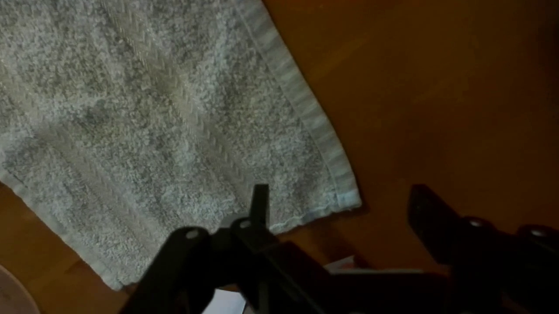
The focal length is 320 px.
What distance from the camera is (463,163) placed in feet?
0.574

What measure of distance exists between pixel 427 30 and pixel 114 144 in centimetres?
19.1

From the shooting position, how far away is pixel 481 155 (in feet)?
0.562

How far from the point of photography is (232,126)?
18.6cm

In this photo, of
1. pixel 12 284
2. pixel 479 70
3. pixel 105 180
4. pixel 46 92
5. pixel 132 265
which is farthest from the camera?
pixel 12 284

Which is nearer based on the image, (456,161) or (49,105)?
(456,161)

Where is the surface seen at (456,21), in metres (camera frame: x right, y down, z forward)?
(0.081, -0.064, 0.149)

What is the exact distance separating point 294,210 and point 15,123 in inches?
7.53

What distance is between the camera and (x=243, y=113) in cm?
18.3

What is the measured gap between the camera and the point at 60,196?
0.229 metres

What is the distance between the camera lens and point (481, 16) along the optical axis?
0.146m

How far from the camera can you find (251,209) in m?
0.133

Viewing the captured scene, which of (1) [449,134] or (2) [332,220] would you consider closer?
(1) [449,134]

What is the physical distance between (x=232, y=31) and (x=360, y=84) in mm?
71

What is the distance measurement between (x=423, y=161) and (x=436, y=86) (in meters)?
0.042

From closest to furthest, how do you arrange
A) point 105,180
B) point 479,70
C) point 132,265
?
point 479,70
point 105,180
point 132,265

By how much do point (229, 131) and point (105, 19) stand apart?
0.088m

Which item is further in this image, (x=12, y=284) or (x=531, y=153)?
(x=12, y=284)

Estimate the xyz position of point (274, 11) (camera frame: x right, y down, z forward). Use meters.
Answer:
(-0.003, -0.073, 0.160)

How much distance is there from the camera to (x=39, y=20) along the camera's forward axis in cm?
17.8

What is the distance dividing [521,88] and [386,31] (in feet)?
0.233

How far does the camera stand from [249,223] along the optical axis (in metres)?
0.121

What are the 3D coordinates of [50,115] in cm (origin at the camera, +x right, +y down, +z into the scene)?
(-14.6, -2.7, 20.2)
